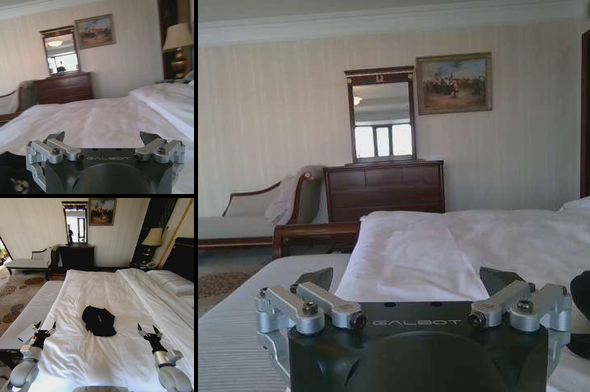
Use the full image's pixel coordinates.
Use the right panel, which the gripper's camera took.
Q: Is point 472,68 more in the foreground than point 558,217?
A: no
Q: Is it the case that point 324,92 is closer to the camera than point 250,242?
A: no
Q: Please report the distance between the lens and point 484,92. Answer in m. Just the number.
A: 3.43
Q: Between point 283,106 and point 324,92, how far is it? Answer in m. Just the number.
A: 0.47
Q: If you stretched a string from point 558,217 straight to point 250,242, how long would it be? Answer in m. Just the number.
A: 2.52
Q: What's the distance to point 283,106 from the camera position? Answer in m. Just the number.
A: 3.46
